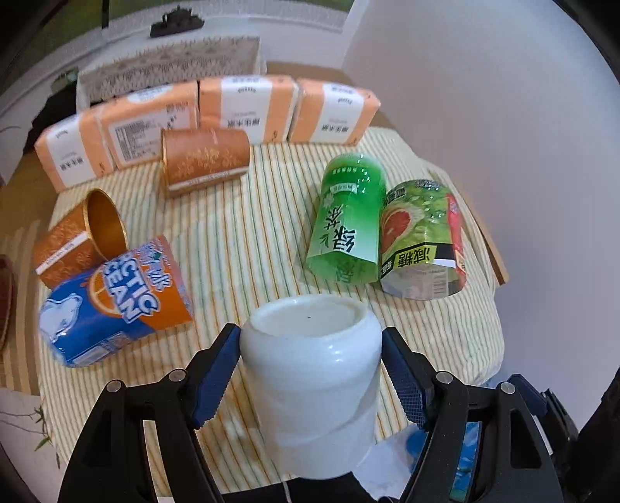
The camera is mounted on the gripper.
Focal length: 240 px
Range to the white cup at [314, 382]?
Approx. 3.3 inches.
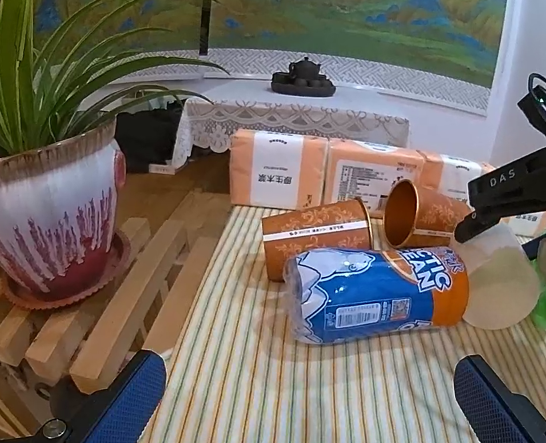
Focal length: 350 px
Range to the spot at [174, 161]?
Approx. 44.1 inches.
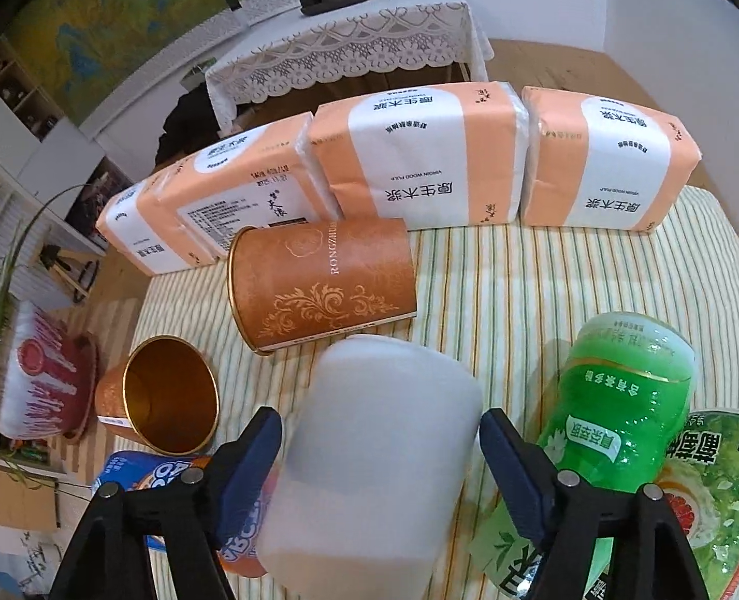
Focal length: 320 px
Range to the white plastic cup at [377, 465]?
Approx. 3.4 inches.
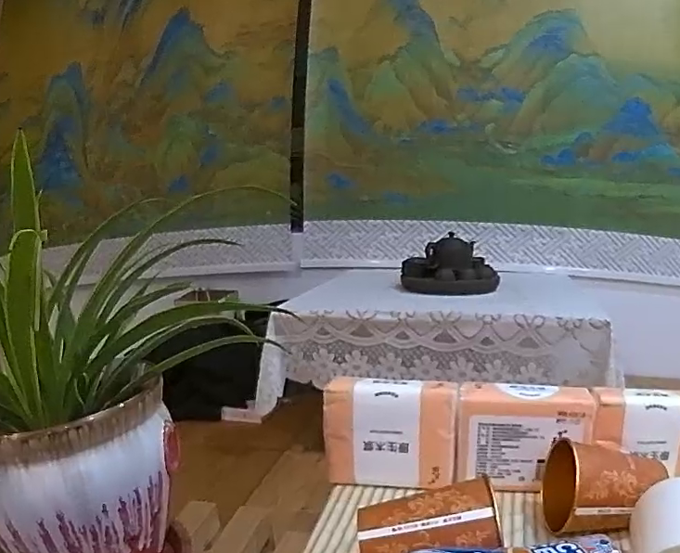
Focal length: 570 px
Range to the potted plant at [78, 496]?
Approx. 11.7 inches.
